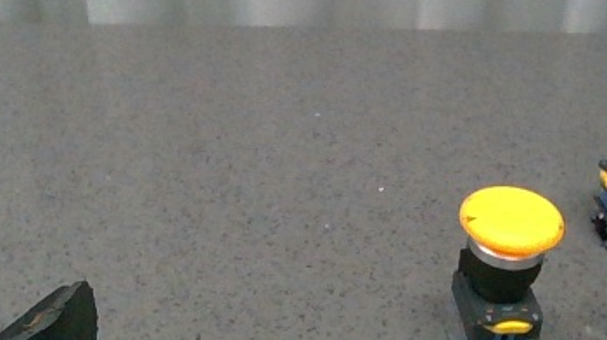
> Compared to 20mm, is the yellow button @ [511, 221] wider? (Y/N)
Y
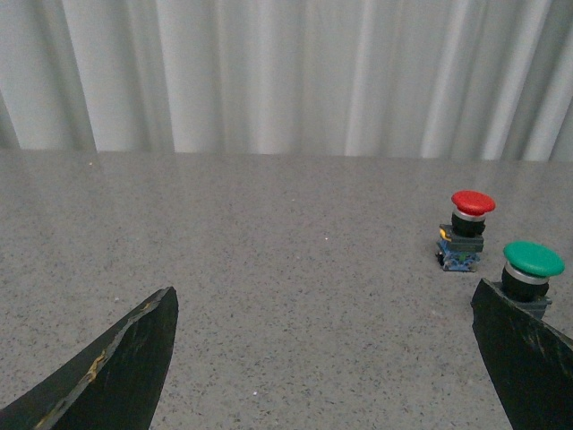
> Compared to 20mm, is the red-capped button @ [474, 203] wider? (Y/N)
Y
